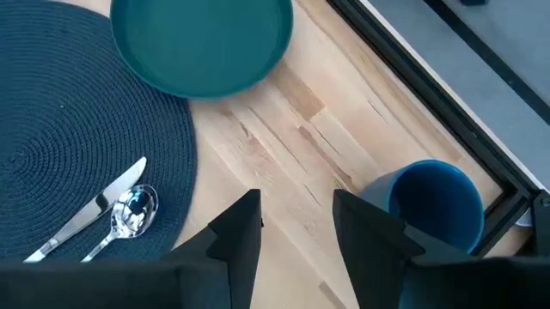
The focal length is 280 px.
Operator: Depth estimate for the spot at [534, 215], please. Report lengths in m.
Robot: around 0.31 metres
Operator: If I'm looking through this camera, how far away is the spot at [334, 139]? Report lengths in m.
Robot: around 0.33 metres
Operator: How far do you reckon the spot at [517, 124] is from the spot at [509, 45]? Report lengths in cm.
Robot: around 38 centimetres
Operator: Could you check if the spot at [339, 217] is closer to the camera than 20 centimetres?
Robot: yes
